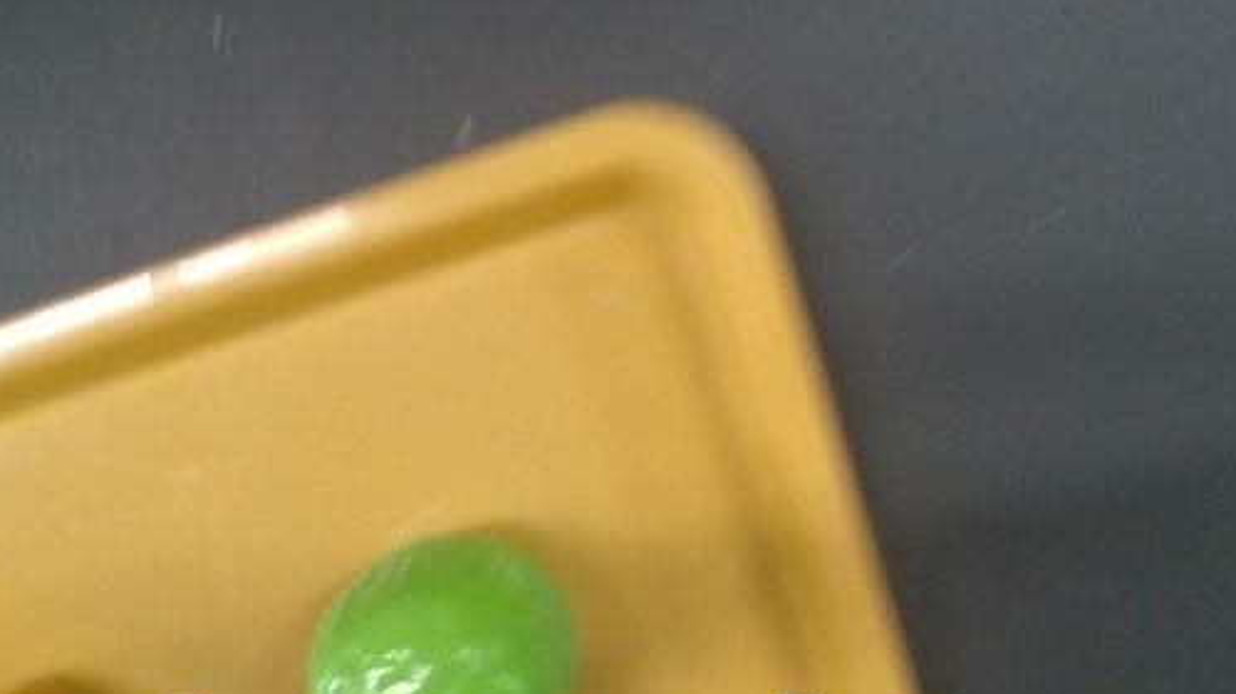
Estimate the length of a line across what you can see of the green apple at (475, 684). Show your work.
Actual span ~ 6.4 cm
Opposite edges: (310, 684), (573, 684)
Span in the image = 573 - 310 = 263 px
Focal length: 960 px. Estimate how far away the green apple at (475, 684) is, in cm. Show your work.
Depth = focal length * actual span / span in the image = 960 * 6.4 / 263 = 23.4 cm
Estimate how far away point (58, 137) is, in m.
0.294
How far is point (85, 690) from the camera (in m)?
0.314
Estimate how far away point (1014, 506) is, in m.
0.288
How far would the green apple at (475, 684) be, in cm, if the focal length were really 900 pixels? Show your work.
Depth = focal length * actual span / span in the image = 900 * 6.4 / 263 = 21.9 cm
